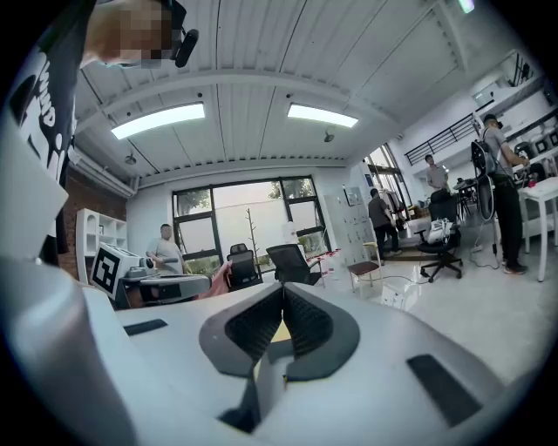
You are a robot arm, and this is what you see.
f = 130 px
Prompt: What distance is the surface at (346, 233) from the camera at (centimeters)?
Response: 271.2 cm

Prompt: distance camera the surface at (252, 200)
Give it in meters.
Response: 3.124 m

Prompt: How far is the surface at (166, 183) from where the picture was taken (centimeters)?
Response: 240.0 cm

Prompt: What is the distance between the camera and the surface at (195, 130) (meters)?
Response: 1.627 m

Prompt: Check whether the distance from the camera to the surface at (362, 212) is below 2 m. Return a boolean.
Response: False

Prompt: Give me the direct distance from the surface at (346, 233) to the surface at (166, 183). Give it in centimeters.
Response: 423.9 cm

